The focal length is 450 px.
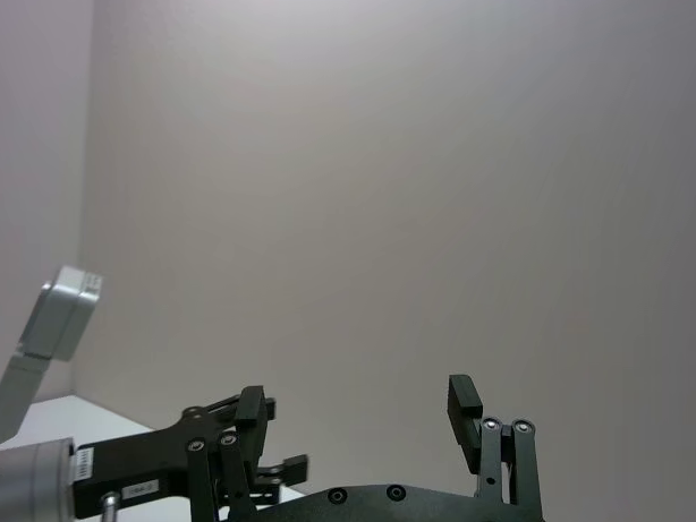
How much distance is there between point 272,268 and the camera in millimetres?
617

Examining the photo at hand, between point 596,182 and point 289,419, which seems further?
point 289,419

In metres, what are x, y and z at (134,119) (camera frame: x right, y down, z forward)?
(-0.388, -0.258, 0.806)

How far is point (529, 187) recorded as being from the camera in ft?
1.407

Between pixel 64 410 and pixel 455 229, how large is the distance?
2.601ft

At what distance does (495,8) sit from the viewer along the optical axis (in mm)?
443

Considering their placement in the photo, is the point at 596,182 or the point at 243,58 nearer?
the point at 596,182

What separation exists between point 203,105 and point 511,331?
56.4 centimetres

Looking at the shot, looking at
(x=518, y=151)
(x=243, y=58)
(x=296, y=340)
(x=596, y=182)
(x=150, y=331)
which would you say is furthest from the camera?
(x=150, y=331)

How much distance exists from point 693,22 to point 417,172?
0.259 meters

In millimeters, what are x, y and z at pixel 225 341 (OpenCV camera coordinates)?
(-185, 121, 671)

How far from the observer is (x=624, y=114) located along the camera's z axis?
384 mm

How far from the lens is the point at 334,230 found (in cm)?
55.8

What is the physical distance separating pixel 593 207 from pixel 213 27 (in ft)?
1.978

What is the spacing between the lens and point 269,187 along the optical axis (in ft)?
2.036

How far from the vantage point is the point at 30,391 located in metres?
0.247

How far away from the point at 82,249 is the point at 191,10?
515mm

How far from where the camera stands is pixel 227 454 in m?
0.132

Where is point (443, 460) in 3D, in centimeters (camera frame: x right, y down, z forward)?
(10.4, 21.7, 48.2)

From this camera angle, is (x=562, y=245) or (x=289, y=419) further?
(x=289, y=419)

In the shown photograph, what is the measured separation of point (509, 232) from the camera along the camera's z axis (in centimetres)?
44.0

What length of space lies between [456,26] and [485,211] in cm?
19.8

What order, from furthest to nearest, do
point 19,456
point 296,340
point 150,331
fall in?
point 150,331 → point 296,340 → point 19,456
